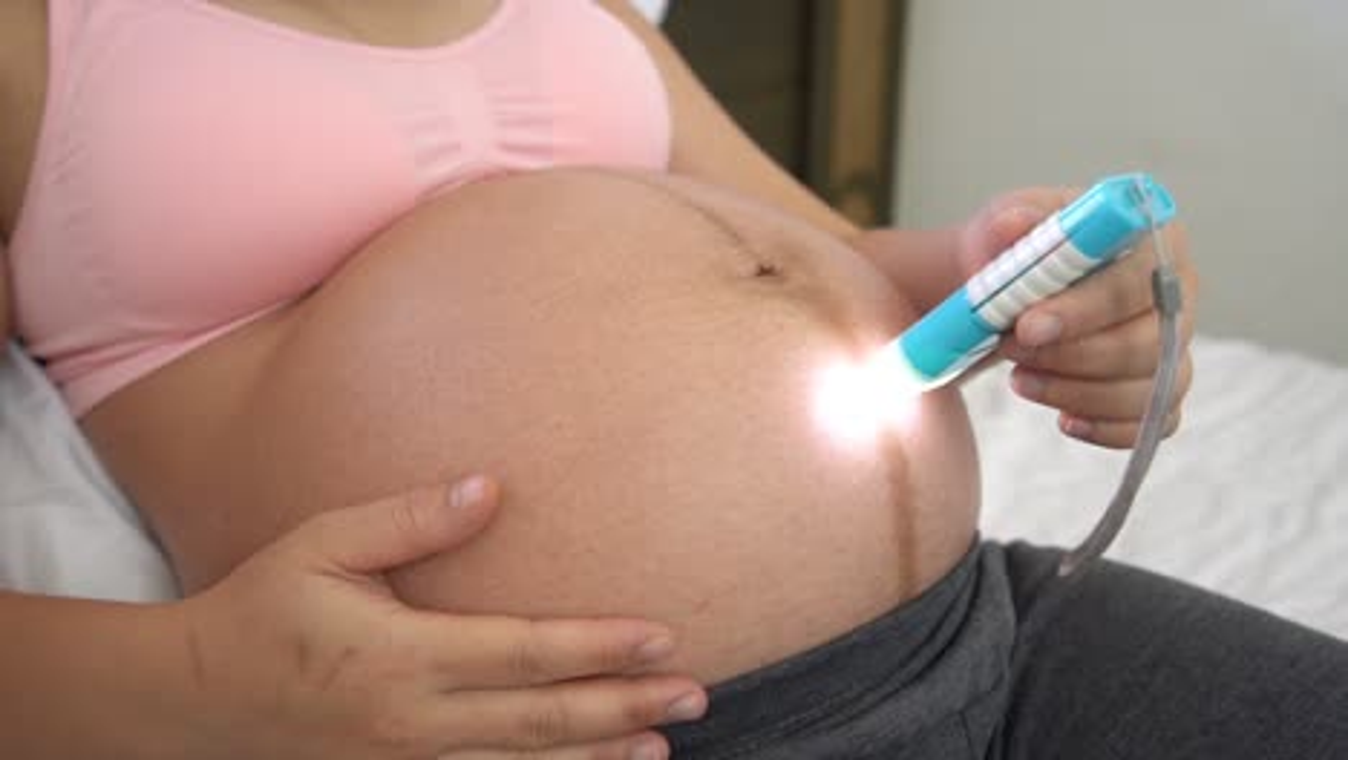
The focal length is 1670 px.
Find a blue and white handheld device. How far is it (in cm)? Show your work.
Location: (1032, 274)
Endpoints: (905, 367), (1159, 185)
Span in pixels = √((1159 - 905)² + (367 - 185)²) = 312 px
Real span ≈ 11.0 cm
Depth = focal length × real span / span in pixels = 1670 × 11.0 / 312 = 58.9 cm
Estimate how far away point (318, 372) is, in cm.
67.5
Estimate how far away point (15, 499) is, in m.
0.780
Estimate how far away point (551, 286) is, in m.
0.668
